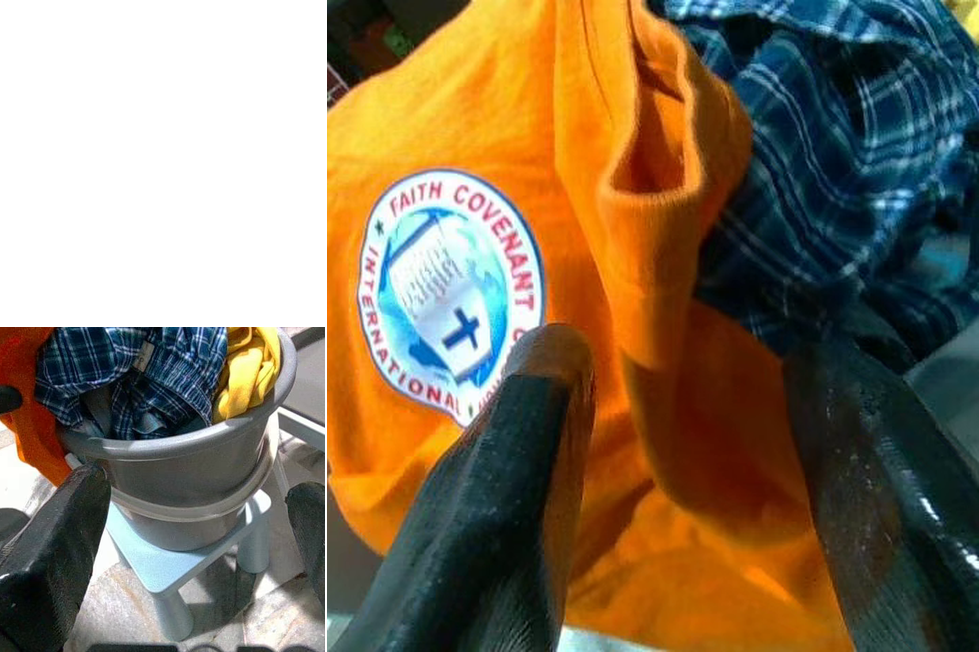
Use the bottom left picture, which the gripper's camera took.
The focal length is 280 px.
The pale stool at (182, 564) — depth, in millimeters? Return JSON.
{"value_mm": 521}

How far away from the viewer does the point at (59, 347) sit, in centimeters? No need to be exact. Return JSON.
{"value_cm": 24}

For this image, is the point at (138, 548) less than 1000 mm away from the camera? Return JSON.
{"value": true}

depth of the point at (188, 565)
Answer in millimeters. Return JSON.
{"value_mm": 517}

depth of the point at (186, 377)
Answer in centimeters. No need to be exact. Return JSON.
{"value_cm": 25}

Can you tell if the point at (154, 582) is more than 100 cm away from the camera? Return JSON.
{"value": false}

